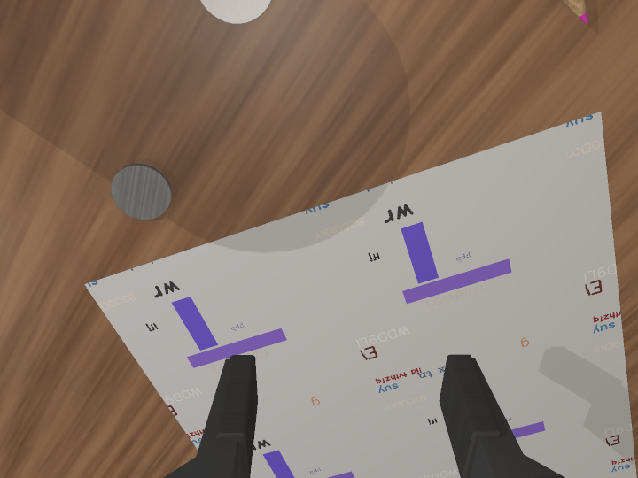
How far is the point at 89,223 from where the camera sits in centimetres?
20.6

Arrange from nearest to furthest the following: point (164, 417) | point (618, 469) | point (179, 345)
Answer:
point (179, 345) < point (164, 417) < point (618, 469)

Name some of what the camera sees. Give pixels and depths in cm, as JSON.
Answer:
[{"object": "coin", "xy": [141, 191], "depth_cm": 19.8}]

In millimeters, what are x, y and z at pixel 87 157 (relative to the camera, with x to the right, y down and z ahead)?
(-84, -30, 193)

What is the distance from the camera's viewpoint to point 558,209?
0.685ft

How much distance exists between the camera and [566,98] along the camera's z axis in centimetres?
18.8

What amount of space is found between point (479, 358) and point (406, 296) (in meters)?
0.051

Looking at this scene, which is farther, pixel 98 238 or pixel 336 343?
pixel 336 343

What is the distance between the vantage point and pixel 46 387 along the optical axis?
0.804 ft

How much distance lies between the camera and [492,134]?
0.635ft

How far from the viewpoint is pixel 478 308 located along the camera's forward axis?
231mm

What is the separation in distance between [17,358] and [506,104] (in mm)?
230

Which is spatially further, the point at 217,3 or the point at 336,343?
the point at 336,343

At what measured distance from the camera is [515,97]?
18.8 cm

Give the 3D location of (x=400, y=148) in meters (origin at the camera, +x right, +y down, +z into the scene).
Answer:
(0.030, -0.033, 0.195)

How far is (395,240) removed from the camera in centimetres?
21.3

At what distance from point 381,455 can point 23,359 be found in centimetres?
17.8

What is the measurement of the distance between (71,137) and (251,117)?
65 mm
